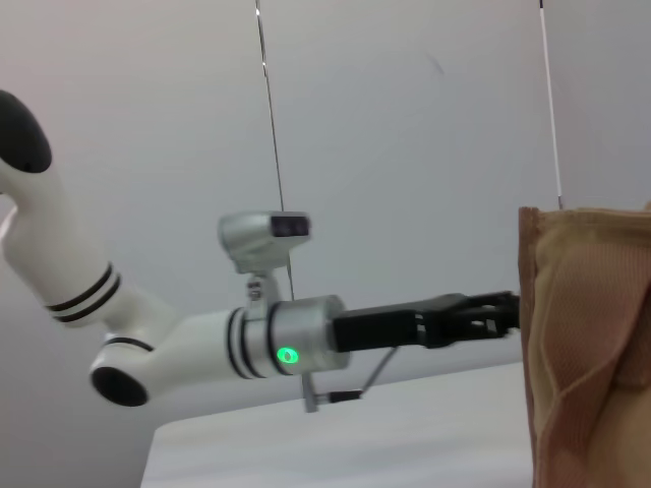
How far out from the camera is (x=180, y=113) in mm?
806

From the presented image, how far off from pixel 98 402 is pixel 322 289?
1.070 ft

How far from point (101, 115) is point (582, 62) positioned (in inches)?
25.43

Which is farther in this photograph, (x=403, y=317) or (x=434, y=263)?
(x=434, y=263)

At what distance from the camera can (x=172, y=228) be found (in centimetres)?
81.2

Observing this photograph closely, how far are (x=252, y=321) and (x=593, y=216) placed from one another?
0.359 meters

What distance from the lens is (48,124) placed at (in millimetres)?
778

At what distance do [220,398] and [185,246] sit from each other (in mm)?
209

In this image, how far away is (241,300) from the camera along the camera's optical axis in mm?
832

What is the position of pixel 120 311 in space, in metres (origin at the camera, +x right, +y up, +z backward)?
(-0.189, -0.059, -0.554)

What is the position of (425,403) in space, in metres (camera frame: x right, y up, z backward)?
(0.121, -0.205, -0.803)

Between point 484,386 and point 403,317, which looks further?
point 484,386

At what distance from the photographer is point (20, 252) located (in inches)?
19.60

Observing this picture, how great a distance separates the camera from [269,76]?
82.5cm

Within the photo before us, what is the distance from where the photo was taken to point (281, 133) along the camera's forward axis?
830 mm

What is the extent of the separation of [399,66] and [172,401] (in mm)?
548

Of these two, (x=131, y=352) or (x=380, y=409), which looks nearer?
(x=131, y=352)

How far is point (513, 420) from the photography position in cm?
72.8

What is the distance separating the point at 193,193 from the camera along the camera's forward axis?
2.672 feet

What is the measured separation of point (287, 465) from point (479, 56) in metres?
0.605

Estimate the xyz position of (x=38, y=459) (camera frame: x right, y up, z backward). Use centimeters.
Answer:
(-37.4, -27.2, -79.1)
